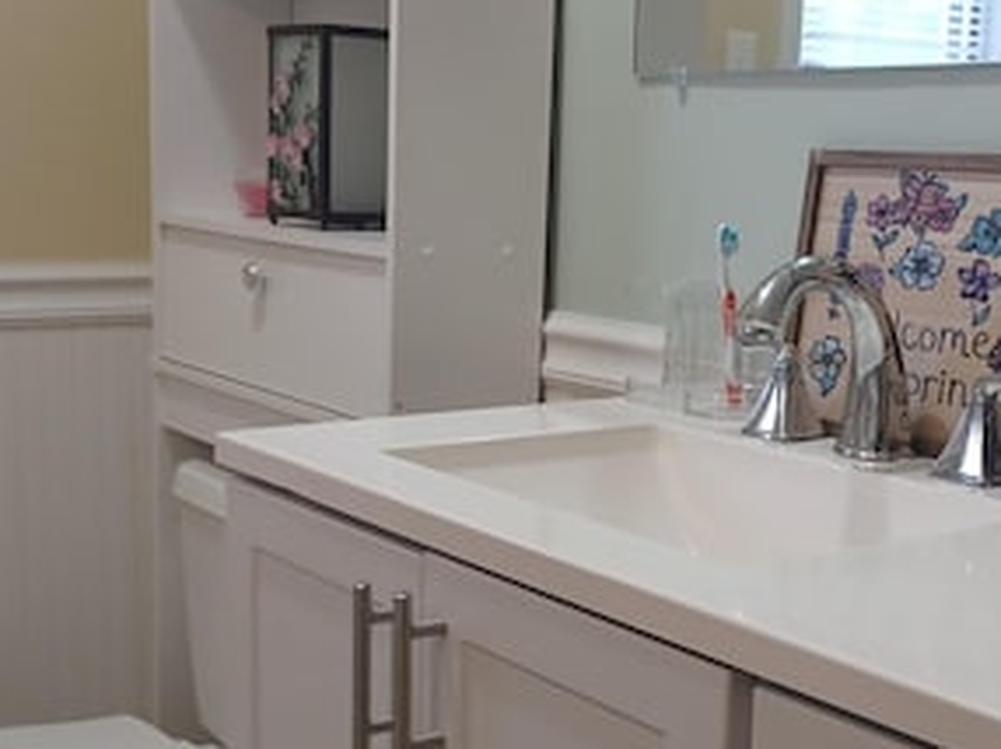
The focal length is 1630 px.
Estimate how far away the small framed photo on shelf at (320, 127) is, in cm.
179.3
